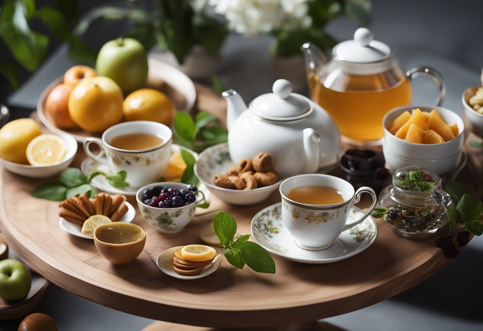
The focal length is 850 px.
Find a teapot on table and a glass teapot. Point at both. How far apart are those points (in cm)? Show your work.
Teapot on table: pixel (282, 131), depth ≈ 113.1 cm
Glass teapot: pixel (362, 84), depth ≈ 122.3 cm
Offset across the image ≈ 13.8 cm
Depth offset = 122.3 - 113.1 = 9.2 cm
Distance = √(offset across the image² + depth offset²) = √(13.8² + 9.2²) = 16.6 cm
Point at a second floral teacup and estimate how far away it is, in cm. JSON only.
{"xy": [319, 208], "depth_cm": 99.9}
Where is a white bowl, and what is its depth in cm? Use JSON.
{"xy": [219, 166], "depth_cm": 121.7}
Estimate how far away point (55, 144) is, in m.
1.231
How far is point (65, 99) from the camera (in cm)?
130.2
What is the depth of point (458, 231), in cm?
107.0
